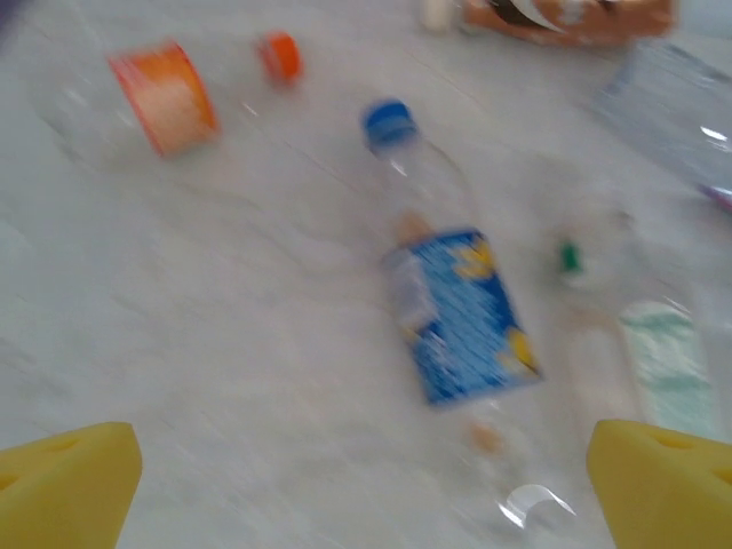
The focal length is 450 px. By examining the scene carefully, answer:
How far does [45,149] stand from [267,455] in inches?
9.92

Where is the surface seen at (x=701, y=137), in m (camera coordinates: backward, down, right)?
(-0.260, -0.081, 0.200)

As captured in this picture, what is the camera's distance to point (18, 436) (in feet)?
0.79

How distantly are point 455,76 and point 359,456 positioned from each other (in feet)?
0.86

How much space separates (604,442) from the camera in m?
0.09

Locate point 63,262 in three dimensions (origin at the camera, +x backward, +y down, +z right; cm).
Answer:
(-27.5, -0.8, -18.3)

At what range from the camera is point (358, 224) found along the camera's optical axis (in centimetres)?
28.3

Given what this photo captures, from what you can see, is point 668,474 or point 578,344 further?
point 578,344

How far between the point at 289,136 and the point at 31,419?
0.744 ft

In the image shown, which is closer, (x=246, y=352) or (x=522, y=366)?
(x=522, y=366)

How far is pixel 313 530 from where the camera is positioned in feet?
0.75

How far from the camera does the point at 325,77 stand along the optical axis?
32.0 centimetres

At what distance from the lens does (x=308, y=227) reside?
0.928 feet

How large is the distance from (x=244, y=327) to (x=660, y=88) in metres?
0.28

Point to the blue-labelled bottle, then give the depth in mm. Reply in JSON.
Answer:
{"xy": [458, 315], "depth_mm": 205}

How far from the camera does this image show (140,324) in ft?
0.86

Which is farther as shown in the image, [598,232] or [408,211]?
[408,211]

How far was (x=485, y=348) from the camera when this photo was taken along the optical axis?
19.9 centimetres
